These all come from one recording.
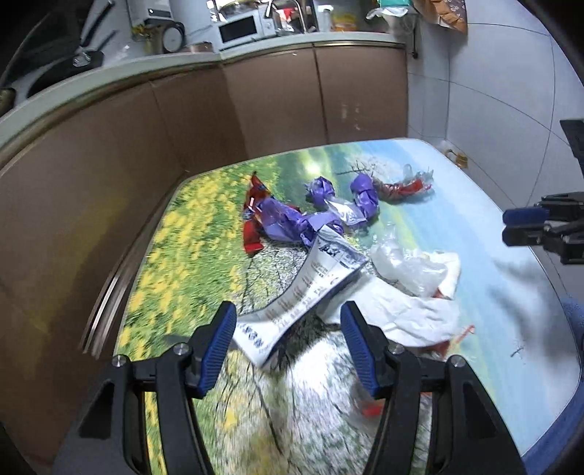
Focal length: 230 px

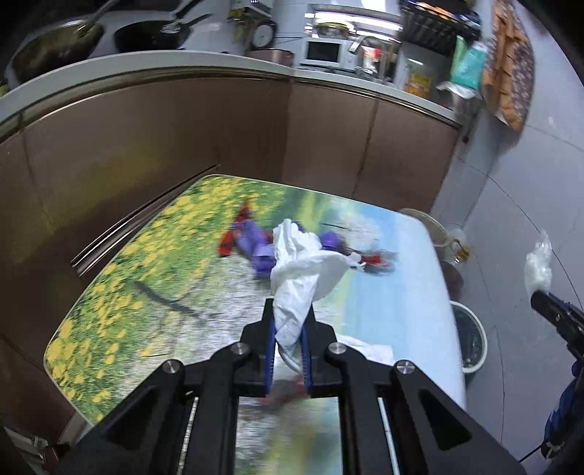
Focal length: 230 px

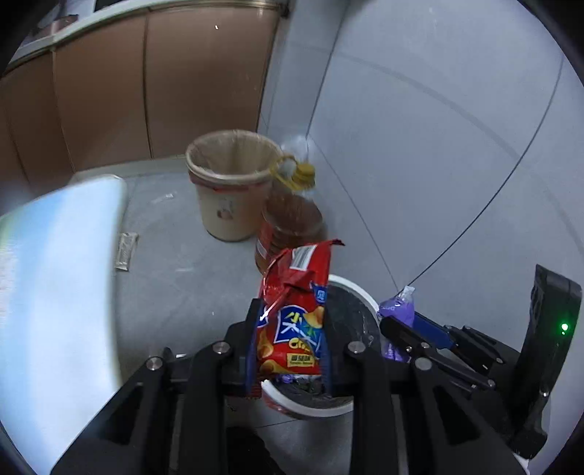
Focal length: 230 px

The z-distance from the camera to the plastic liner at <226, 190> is fifty-two centimetres.
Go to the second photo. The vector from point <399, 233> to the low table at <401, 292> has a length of seventeen centimetres.
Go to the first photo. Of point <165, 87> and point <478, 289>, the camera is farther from point <165, 87>.
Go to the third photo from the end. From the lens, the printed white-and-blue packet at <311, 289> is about nineteen centimetres away.
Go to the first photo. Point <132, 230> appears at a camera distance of forty centimetres.
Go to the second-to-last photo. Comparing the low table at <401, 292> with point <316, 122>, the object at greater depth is point <316, 122>.
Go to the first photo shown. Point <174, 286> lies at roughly twenty-six centimetres from the camera.
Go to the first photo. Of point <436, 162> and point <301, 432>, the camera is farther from point <436, 162>.
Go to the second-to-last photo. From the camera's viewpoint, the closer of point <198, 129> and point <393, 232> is point <393, 232>.
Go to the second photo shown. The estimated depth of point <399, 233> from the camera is forty-four centimetres.
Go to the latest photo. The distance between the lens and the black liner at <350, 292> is forty centimetres.
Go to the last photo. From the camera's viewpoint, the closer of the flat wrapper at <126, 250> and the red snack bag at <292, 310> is the red snack bag.
